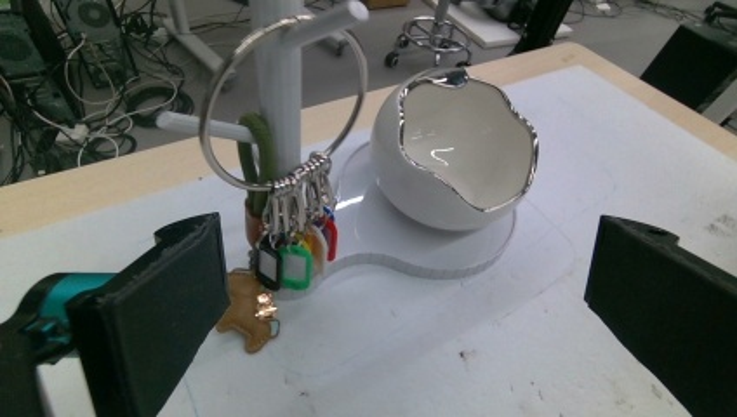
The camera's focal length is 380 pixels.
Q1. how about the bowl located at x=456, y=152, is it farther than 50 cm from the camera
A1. No.

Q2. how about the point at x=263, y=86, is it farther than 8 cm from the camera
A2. Yes.

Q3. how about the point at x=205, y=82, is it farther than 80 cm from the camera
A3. Yes.

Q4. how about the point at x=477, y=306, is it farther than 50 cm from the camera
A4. No.

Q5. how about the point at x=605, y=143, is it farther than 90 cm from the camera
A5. No.

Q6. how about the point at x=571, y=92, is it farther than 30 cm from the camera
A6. Yes.

